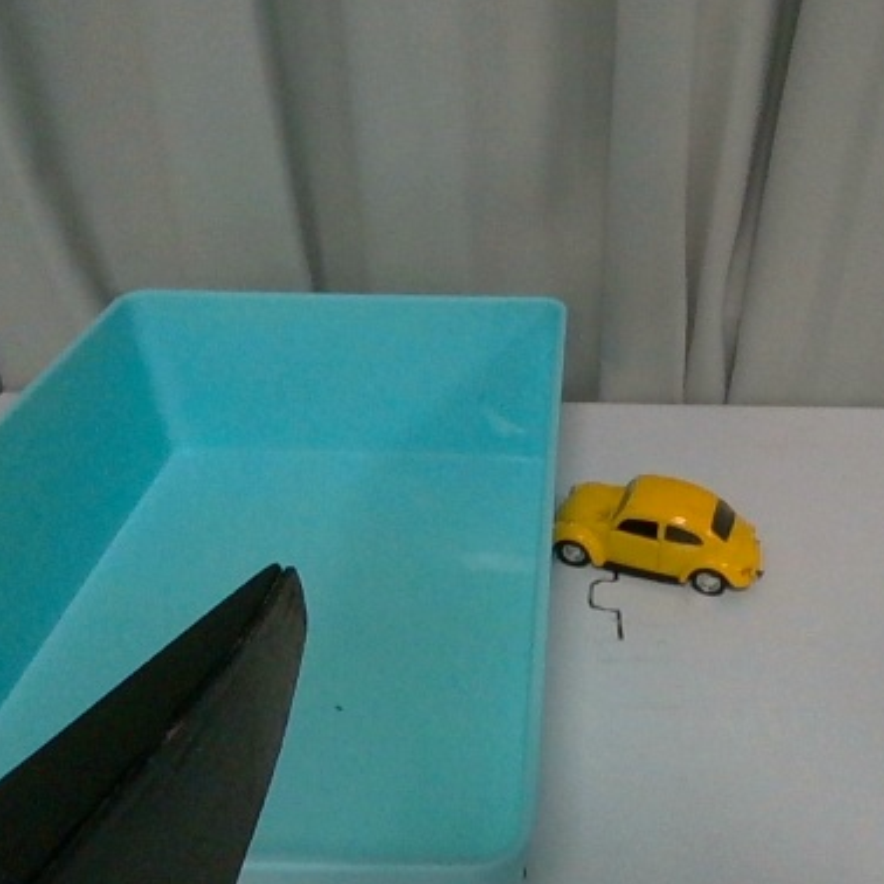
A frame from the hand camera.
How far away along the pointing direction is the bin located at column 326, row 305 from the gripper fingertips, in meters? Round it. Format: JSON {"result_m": 0.38}
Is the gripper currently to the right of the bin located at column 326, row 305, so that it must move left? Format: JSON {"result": true}
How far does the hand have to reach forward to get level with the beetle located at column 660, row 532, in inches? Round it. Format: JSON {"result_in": 11}
